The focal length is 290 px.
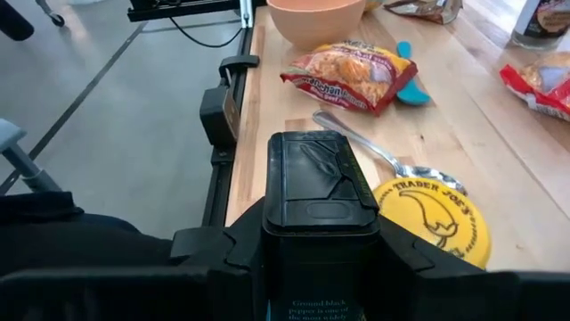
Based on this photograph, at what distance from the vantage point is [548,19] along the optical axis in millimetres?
365

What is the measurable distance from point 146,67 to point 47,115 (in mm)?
781

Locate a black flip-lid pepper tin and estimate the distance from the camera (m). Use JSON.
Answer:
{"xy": [318, 193], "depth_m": 0.082}

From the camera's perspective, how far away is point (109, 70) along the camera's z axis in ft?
7.902

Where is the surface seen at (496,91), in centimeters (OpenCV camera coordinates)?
(25.0, -8.3, 34.0)

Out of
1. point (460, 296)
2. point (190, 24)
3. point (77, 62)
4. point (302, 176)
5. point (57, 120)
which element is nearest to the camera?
point (460, 296)

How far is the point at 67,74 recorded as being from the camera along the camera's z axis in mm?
2446

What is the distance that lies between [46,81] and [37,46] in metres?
0.918

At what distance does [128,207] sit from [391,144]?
1396 millimetres

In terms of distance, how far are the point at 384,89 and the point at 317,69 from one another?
0.078 m

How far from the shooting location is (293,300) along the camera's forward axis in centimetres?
8.1

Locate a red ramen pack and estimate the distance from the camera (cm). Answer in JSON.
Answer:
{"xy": [346, 73], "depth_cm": 32.0}

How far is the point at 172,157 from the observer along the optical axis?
158.2 cm

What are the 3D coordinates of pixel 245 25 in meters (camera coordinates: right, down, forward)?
(-0.076, -0.259, 0.551)

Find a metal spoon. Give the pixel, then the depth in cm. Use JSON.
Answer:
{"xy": [370, 146], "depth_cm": 28.8}

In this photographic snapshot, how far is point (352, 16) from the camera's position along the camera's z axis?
0.398m

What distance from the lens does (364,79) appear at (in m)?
0.308

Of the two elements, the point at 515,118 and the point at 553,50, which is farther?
the point at 553,50

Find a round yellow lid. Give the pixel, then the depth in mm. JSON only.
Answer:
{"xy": [435, 221], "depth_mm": 111}

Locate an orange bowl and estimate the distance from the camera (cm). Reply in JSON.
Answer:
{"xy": [313, 18], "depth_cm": 38.0}

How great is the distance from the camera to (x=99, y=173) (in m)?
1.557

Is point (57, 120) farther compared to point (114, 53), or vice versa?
point (114, 53)
